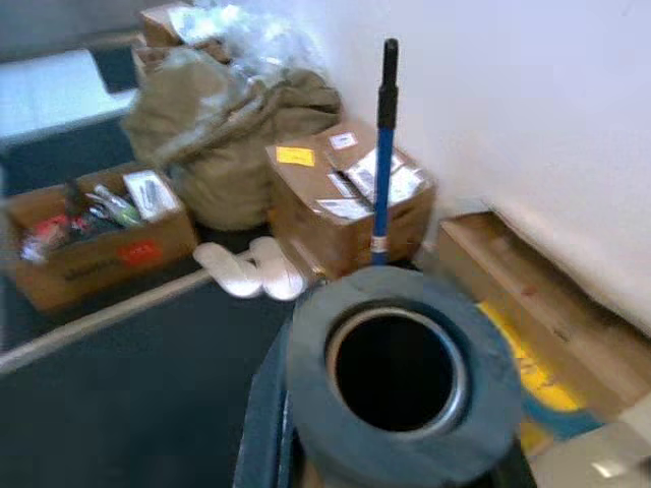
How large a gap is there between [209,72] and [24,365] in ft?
3.033

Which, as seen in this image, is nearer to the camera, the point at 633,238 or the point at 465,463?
the point at 465,463

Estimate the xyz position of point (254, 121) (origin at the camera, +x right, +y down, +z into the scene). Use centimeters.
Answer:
(-19.7, -31.9, 111.7)

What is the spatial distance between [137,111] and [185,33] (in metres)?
0.445

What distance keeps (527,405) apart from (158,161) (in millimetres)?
1037

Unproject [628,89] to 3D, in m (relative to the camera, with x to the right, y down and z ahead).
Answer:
(0.433, -0.212, 0.583)

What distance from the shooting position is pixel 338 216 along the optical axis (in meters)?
0.960

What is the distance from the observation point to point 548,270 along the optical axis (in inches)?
30.16

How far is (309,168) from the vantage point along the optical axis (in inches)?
43.02

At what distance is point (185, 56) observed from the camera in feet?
3.865

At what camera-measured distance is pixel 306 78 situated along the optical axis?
115.5 centimetres

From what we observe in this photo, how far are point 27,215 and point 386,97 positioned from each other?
1270 millimetres

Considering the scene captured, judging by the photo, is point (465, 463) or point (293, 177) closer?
point (465, 463)

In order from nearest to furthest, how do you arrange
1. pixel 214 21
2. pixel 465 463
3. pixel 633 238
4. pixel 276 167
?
pixel 465 463, pixel 633 238, pixel 276 167, pixel 214 21

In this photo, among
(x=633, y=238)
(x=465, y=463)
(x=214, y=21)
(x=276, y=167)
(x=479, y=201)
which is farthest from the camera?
(x=214, y=21)

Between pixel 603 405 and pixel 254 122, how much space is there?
3.210 ft

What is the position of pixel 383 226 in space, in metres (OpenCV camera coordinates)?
(0.087, -0.017, 0.618)

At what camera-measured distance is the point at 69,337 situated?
1089mm

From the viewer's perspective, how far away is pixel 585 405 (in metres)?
0.631

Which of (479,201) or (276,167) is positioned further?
(276,167)

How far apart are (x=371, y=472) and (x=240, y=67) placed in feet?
4.541

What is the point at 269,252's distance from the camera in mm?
1271

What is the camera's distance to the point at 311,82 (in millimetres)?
1168
